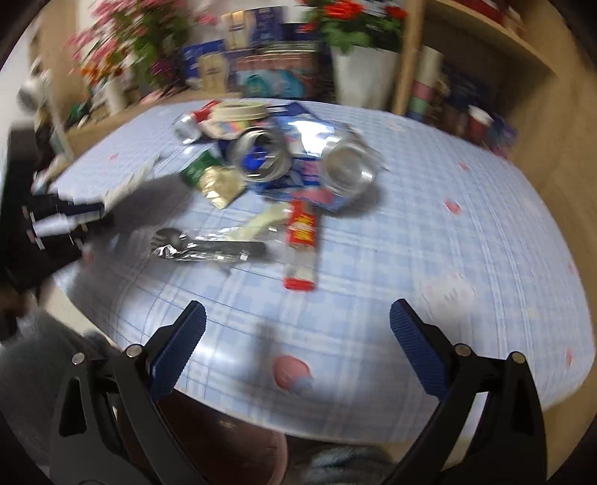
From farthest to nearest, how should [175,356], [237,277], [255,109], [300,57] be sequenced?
[300,57]
[255,109]
[237,277]
[175,356]

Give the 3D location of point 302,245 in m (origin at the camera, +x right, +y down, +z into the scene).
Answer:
(0.003, 0.005, 0.191)

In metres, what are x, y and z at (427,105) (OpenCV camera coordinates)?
(0.335, -0.350, 0.456)

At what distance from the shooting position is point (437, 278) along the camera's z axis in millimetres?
185

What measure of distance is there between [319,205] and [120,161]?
402 mm

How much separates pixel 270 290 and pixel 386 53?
22.04 inches

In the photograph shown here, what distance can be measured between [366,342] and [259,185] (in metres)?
0.165

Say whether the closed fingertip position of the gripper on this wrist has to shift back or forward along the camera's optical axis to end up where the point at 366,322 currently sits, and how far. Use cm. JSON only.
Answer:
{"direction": "forward", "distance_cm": 3.1}

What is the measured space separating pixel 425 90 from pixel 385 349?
58.3 cm

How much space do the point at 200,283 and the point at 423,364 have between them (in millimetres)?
171

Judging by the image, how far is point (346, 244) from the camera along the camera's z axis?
209 mm

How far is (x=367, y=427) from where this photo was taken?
0.112m

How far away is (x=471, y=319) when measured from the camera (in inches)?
6.11

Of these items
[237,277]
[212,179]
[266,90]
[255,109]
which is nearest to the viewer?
[237,277]

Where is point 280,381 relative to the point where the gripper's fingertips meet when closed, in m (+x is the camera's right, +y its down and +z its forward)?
(-0.014, 0.059, 0.003)

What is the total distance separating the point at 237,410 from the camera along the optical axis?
12.6 centimetres

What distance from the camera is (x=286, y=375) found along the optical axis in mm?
135

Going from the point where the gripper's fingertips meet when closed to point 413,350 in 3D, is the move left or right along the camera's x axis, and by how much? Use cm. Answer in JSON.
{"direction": "right", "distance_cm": 4.8}

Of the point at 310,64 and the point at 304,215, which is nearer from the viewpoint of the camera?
the point at 304,215

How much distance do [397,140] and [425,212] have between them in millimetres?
197

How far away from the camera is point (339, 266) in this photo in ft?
0.634

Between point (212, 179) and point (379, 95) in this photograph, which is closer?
point (212, 179)

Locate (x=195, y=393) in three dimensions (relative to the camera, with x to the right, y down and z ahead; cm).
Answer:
(-7.7, 11.5, 13.0)

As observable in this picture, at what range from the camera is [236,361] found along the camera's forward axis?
0.140 meters

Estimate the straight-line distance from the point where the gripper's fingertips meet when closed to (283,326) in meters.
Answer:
0.042

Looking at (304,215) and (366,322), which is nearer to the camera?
(366,322)

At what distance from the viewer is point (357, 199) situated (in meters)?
0.251
